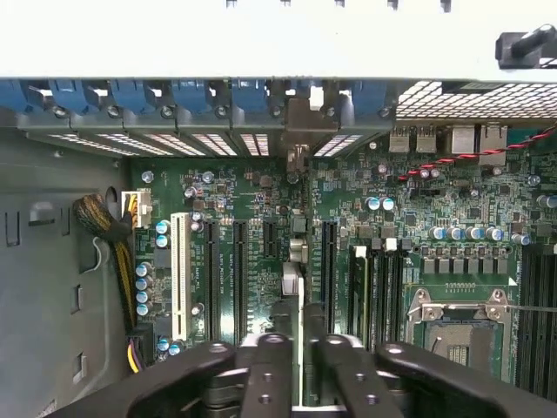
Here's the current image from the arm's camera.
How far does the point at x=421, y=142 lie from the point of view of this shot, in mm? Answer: 222 millimetres
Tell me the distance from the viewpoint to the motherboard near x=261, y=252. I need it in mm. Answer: 240 millimetres
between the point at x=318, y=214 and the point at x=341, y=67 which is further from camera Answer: the point at x=318, y=214
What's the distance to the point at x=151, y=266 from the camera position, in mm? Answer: 238 millimetres
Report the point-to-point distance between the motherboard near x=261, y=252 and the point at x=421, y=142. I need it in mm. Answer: 129 millimetres
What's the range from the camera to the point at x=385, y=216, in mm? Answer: 239 millimetres
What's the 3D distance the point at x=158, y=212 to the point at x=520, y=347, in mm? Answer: 276 millimetres
